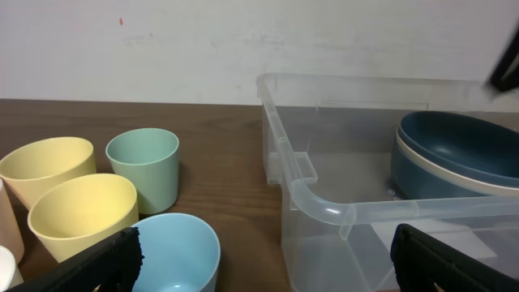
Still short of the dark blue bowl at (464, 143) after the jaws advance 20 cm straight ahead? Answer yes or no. Yes
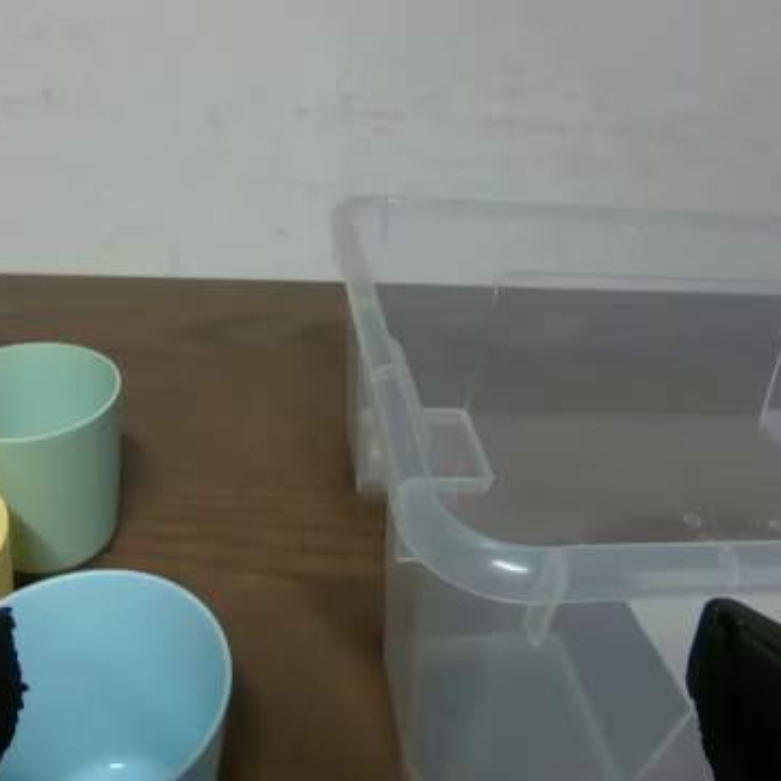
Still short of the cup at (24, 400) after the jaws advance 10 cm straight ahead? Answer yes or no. Yes
